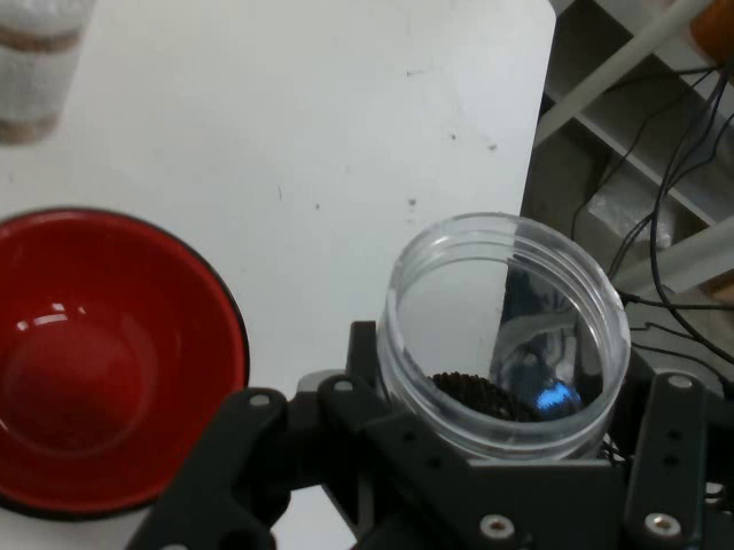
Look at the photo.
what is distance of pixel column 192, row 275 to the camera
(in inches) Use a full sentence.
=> The z-distance from the camera to pixel column 192, row 275 is 15 inches.
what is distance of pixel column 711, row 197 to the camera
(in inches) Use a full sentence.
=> The z-distance from the camera to pixel column 711, row 197 is 59 inches.
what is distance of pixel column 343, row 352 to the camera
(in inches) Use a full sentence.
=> The z-distance from the camera to pixel column 343, row 352 is 19 inches.
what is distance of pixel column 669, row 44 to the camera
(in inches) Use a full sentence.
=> The z-distance from the camera to pixel column 669, row 44 is 48 inches.
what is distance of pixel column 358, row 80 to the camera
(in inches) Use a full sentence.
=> The z-distance from the camera to pixel column 358, row 80 is 23 inches.
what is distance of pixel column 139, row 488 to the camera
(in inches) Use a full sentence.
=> The z-distance from the camera to pixel column 139, row 488 is 13 inches.
